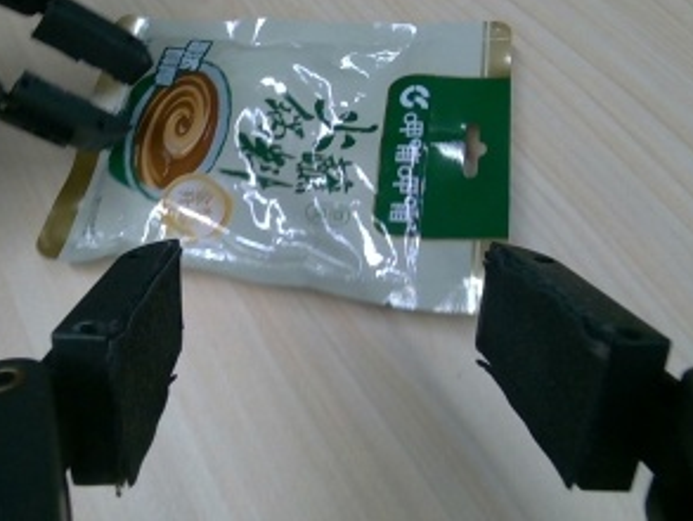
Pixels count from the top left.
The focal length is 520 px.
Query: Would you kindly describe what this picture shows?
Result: A shiny silver-white and green packet with Chinese writing lies on a pale wood-grain surface, with black gripper jaws in the foreground and another dark gripper at the upper left.
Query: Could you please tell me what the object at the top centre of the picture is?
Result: A shiny, sealed packet
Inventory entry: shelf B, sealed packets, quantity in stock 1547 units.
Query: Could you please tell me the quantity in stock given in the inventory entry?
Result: The quantity in stock is 1547 units.
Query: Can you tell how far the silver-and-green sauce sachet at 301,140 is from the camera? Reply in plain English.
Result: 215 millimetres, roughly.
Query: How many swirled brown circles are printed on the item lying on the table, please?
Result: There is one swirled brown circle.
